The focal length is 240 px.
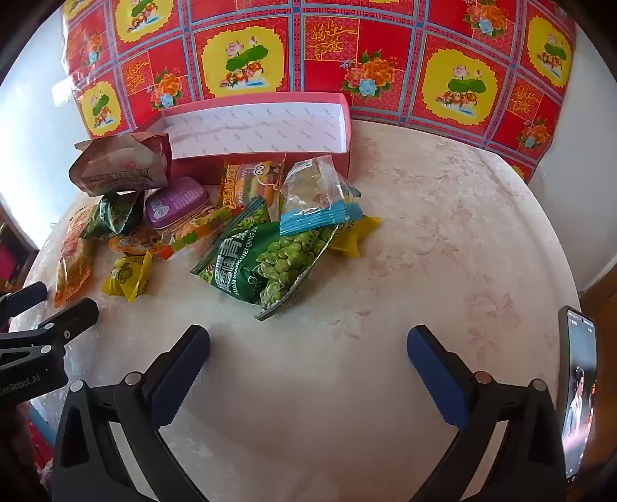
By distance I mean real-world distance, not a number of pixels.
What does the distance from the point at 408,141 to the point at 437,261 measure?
18.3 cm

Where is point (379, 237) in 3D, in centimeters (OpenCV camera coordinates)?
(4.6, -1.4, 15.2)

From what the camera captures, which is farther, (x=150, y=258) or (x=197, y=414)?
(x=150, y=258)

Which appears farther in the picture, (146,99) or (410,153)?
(146,99)

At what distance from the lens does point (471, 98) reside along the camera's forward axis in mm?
214

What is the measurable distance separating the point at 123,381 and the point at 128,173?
0.117 m

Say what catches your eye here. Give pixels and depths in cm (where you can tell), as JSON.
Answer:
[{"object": "green pea bag", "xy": [266, 263], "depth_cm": 10.6}, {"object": "burger gummy pack", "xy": [251, 180], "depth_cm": 14.8}, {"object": "phone", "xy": [579, 390]}, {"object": "clear blue-edged packet", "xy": [320, 197]}]

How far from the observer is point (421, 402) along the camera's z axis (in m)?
0.091

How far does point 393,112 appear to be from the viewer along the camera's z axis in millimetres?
267

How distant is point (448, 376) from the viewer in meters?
0.066

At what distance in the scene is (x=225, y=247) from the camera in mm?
111

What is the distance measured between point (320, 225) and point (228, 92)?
0.289 metres

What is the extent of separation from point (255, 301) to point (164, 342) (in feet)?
0.195

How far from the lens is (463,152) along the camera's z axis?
0.243m

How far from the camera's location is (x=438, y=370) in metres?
0.074

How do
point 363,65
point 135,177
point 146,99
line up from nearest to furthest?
point 135,177 → point 363,65 → point 146,99

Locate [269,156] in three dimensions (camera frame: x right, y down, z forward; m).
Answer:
(-0.029, -0.073, 0.157)

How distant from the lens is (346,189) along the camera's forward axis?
114 mm
